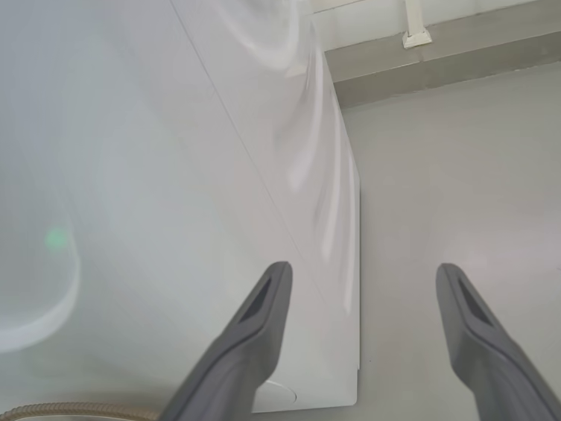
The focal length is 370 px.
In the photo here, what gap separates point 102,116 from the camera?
0.18 metres

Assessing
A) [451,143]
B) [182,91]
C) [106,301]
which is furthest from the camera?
[451,143]

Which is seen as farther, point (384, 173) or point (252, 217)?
point (384, 173)

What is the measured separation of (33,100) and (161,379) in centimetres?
29.3

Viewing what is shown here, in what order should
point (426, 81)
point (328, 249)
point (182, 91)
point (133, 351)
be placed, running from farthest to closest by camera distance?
1. point (426, 81)
2. point (328, 249)
3. point (133, 351)
4. point (182, 91)

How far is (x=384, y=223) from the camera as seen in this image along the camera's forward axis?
2.097 ft

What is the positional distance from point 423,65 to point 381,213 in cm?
49.4

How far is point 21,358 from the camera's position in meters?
0.38

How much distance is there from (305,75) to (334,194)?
0.14 m

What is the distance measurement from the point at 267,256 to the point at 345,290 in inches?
8.74

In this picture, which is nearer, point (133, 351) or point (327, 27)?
point (133, 351)

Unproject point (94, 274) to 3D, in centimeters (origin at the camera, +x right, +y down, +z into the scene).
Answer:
(-12.3, 4.4, 26.8)

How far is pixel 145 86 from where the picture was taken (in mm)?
173

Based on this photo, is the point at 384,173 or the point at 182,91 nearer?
the point at 182,91

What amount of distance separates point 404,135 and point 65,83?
29.84 inches

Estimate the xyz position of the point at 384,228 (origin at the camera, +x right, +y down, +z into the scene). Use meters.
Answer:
(0.183, 0.030, 0.630)

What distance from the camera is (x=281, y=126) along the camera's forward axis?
0.32 meters

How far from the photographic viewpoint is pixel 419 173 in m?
0.71

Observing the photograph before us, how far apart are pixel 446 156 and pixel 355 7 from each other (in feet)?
2.00

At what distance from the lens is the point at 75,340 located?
339 mm

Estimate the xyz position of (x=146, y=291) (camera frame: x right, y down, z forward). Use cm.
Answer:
(-9.3, 5.8, 27.5)

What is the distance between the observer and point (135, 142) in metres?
0.19

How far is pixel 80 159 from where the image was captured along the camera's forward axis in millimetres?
203
